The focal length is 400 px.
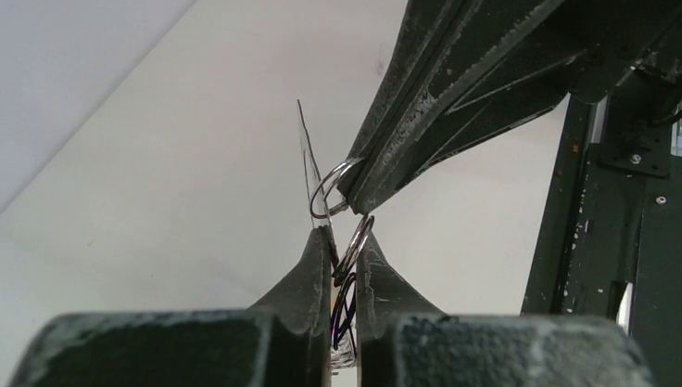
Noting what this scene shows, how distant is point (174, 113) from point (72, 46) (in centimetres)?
18.1

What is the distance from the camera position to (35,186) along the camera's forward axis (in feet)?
1.983

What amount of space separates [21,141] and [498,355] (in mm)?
742

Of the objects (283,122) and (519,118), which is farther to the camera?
(283,122)

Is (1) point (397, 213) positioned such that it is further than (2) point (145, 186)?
No

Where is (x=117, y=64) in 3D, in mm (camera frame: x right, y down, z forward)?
(-386, -222, 691)

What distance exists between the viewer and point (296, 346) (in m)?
0.043

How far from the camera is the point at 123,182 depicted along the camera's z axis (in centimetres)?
58.0

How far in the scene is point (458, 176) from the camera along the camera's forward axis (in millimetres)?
490

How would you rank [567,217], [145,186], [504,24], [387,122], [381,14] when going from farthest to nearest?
[381,14] → [145,186] → [567,217] → [387,122] → [504,24]

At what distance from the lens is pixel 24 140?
0.592 metres

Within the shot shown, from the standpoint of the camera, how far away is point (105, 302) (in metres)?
0.486

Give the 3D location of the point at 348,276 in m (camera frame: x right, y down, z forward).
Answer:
(0.002, 0.021, 0.100)

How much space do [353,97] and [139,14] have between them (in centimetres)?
42.6

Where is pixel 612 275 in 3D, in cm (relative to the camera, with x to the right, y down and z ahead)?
(27.5, 8.3, 39.4)

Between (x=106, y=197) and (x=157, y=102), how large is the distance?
0.180m

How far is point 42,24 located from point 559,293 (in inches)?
29.75

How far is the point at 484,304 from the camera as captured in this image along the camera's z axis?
407 mm

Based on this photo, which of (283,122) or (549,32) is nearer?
(549,32)

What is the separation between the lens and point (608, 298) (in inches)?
15.13

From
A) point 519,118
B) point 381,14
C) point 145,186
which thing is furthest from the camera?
point 381,14

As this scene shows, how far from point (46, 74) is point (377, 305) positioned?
70.9 cm

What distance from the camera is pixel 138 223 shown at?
538 millimetres
